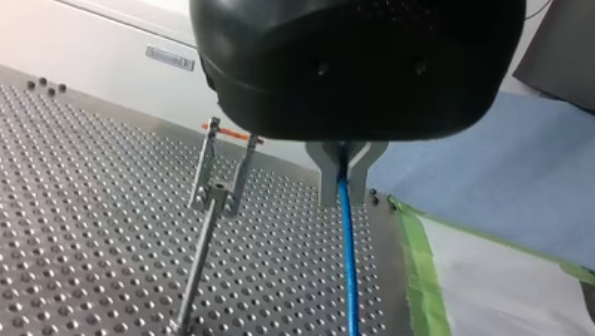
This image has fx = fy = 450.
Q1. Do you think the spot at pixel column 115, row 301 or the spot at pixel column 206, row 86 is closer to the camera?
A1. spot at pixel column 115, row 301

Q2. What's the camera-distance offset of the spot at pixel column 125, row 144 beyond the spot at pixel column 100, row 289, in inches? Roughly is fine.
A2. 9

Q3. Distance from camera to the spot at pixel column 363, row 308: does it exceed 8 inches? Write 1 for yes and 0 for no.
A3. 1

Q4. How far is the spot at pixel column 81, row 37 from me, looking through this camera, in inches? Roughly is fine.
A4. 44

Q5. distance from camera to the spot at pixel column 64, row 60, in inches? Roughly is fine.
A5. 45

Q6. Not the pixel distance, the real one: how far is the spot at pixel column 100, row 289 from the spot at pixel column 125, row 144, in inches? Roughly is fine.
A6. 11

